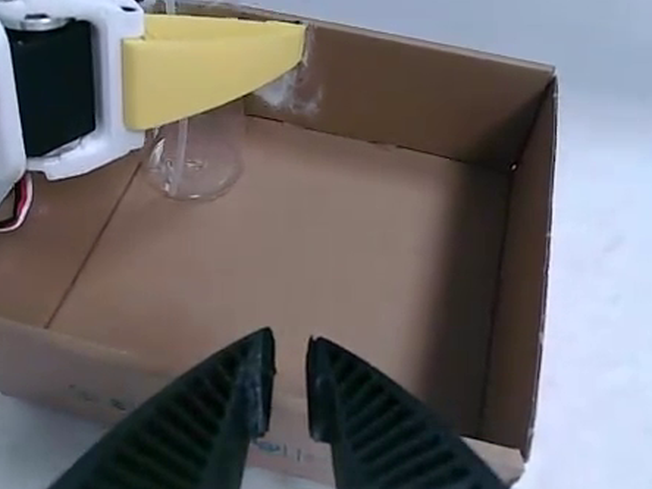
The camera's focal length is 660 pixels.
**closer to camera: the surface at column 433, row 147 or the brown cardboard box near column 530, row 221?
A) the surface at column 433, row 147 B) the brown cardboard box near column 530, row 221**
B

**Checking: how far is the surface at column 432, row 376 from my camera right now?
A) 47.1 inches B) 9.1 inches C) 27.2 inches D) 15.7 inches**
B

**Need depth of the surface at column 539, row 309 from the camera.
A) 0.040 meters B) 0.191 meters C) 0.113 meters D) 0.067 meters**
B

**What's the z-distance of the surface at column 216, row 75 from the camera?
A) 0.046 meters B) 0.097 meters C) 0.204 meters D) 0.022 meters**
C

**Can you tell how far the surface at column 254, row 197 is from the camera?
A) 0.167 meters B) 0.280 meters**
B

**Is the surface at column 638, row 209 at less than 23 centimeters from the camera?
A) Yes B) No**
B

